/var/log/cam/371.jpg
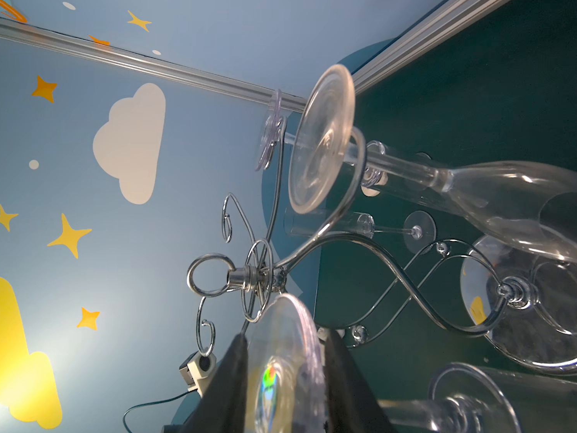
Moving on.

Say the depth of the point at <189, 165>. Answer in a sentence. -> The point at <189, 165> has a depth from the camera of 29.1 inches.
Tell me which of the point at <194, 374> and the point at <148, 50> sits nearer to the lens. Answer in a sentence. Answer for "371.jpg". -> Between the point at <194, 374> and the point at <148, 50>, the one more in the foreground is the point at <194, 374>.
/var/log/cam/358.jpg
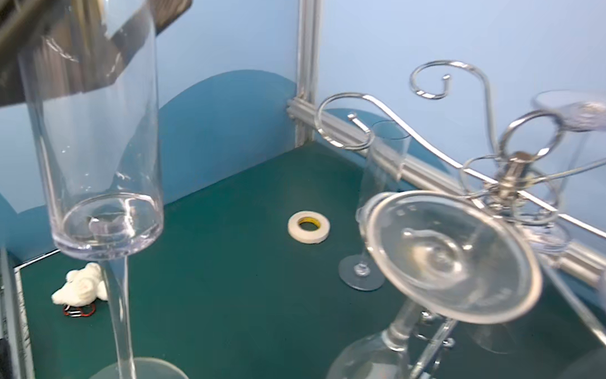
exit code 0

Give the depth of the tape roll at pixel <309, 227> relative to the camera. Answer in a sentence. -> The tape roll at pixel <309, 227> appears at a camera distance of 28.5 inches.
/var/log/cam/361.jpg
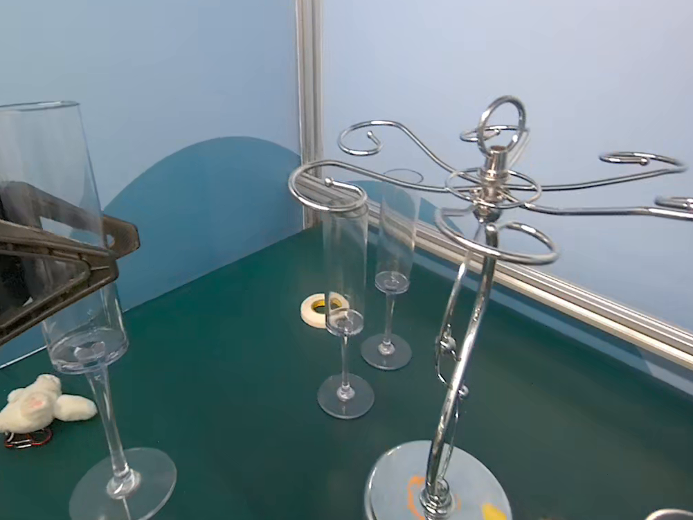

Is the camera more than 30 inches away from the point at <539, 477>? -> No
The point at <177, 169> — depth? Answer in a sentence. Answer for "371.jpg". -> The point at <177, 169> appears at a camera distance of 28.7 inches.
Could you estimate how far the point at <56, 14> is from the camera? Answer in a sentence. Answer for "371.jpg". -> Along the camera's viewing axis, the point at <56, 14> is 20.2 inches out.
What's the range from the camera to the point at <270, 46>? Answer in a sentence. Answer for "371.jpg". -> The camera is separated from the point at <270, 46> by 21.4 inches.
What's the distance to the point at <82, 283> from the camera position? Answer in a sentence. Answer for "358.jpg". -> The scene depth at the point at <82, 283> is 20.6 inches.
